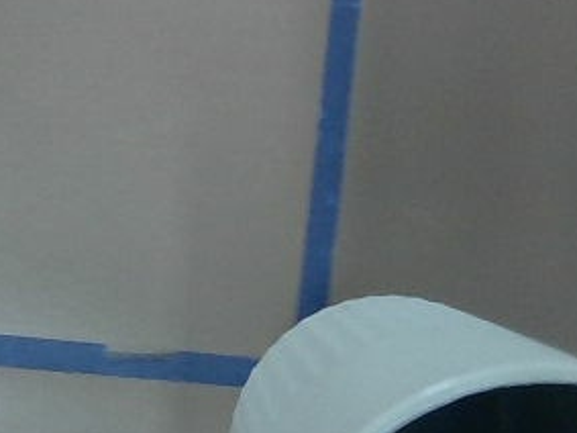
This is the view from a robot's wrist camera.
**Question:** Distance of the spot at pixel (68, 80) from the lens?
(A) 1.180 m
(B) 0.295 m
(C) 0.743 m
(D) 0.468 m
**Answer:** (B)

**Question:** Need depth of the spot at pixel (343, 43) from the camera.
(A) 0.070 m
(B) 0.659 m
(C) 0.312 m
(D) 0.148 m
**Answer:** (C)

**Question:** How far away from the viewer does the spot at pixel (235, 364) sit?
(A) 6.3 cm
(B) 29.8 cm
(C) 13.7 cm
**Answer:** (B)

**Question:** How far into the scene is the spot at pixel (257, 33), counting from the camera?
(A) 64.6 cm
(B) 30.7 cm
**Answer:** (B)

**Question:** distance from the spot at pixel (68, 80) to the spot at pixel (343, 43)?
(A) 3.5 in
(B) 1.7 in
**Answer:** (A)

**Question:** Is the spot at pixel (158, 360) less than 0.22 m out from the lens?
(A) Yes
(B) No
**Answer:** (B)

